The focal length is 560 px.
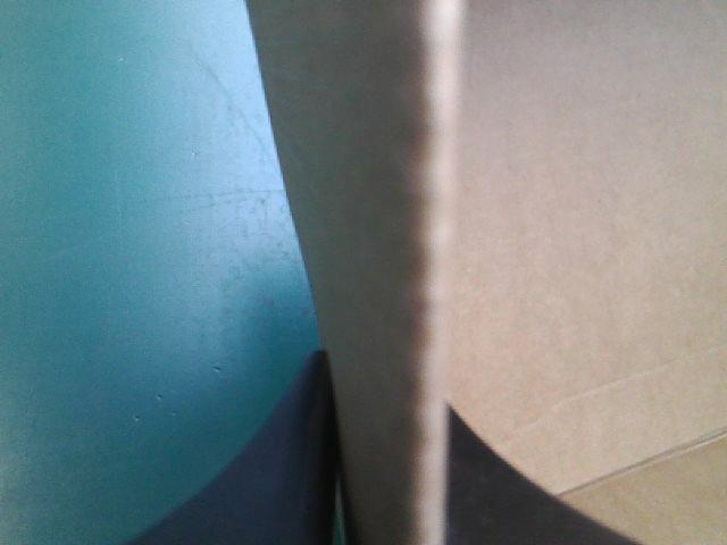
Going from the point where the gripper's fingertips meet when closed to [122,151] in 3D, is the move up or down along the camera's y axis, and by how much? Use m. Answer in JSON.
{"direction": "up", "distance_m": 0.082}

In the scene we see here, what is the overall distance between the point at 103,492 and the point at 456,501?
10.19 inches

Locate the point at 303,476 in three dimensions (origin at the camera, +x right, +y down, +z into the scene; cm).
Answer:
(-0.7, 3.0, 7.3)

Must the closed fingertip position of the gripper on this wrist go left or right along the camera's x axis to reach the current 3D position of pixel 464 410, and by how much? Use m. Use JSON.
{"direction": "right", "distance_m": 0.037}

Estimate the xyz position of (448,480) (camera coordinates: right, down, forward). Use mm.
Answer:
(11, 30, 71)

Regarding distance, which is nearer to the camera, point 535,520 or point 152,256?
point 535,520

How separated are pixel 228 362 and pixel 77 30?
20.1cm

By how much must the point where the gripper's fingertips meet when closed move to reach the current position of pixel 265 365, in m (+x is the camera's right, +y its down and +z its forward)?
(-0.052, 0.033, 0.179)

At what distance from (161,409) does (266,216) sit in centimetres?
11.3

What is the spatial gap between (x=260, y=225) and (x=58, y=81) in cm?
13.2

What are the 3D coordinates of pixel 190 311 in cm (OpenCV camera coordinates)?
(-8.9, 3.5, 29.5)

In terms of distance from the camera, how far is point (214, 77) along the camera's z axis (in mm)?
325

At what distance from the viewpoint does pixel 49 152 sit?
0.296 m

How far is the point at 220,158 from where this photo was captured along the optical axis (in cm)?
31.6

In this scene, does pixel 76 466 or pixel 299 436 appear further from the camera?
pixel 76 466

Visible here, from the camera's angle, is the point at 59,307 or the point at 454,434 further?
the point at 59,307

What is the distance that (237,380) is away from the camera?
0.965 ft

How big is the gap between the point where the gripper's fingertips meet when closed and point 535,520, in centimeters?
6.1

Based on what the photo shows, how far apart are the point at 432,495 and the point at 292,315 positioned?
0.798ft

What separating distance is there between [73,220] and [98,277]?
0.032m

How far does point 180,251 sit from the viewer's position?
0.301 meters

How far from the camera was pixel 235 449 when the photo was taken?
28.8cm

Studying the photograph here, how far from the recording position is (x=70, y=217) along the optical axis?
0.292m

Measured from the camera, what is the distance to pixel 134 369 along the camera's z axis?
28.4 cm

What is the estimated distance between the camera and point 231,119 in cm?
32.2
